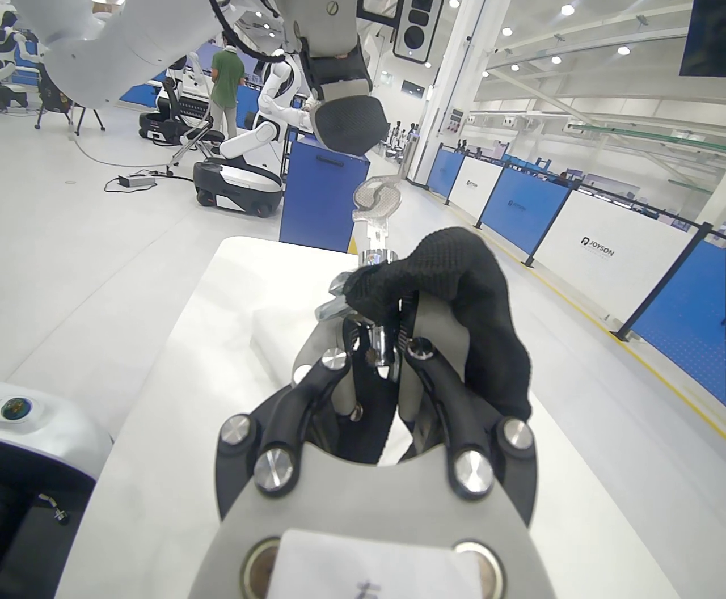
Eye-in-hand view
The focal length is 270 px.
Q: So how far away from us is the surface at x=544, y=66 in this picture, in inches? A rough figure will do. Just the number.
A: 202
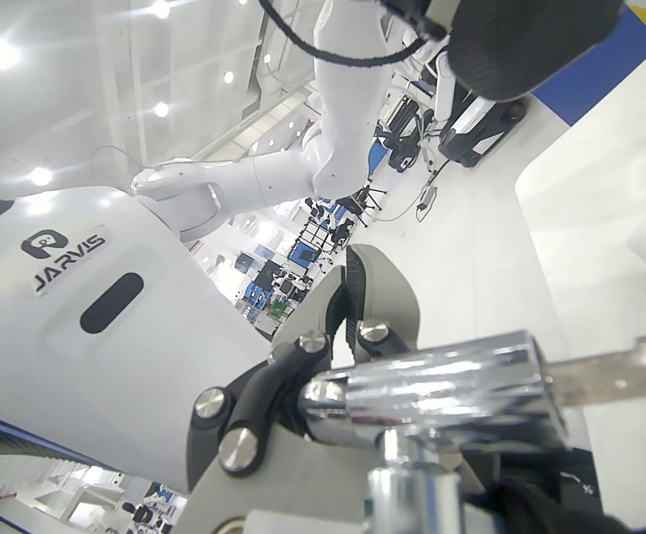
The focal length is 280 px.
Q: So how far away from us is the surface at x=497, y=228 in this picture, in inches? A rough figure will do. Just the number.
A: 66
